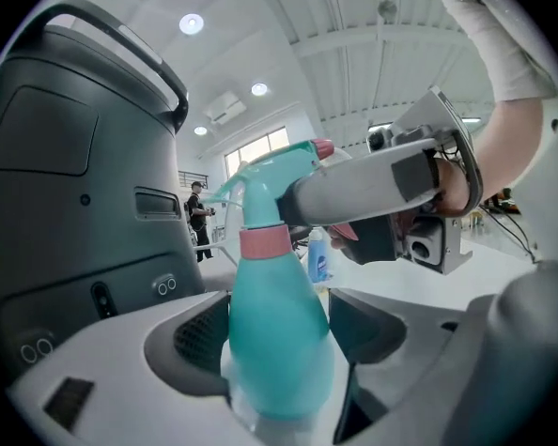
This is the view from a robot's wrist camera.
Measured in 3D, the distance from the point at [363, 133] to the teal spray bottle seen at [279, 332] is 460.1 cm.
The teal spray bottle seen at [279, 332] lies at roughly 8.0 cm from the camera.
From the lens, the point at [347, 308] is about 8.1 cm away.
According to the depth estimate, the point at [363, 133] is 318.2 cm from the camera.
